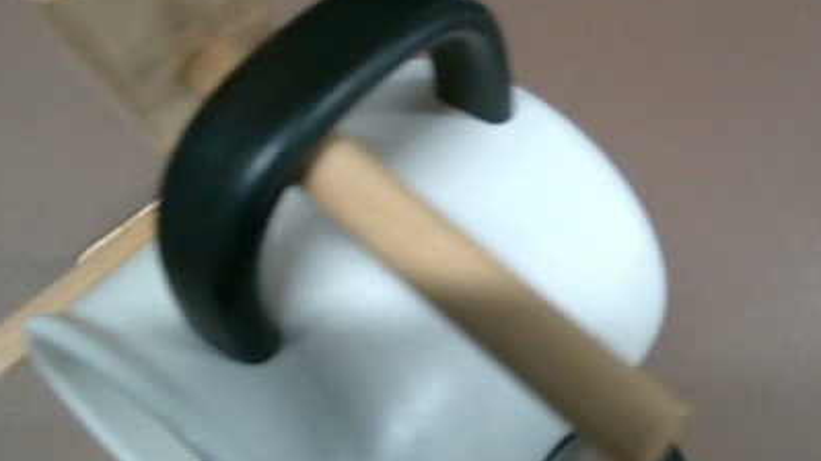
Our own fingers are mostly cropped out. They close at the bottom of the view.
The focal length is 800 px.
(1) fingertips—the cup near 412,342 distance (centimeters)? Number only.
Solution: 6.4
